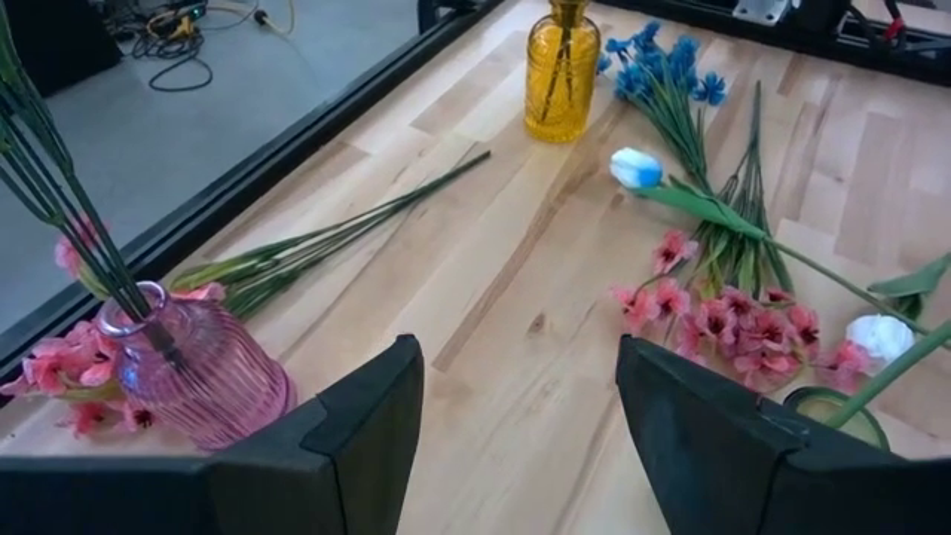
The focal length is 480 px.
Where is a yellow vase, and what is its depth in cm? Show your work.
Position in the image: (566, 36)
Opposite edges: (528, 69), (595, 72)
Apparent size = √((595 - 528)² + (72 - 69)²) = 67 px
Physical size ≈ 6.0 cm
Distance from the camera = focal length · physical size / apparent size = 480 · 6.0 / 67 = 43.0 cm
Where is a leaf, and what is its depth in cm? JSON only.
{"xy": [681, 199], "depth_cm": 39.3}
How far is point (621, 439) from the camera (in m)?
0.30
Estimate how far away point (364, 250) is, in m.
0.40
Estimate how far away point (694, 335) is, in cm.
31.1
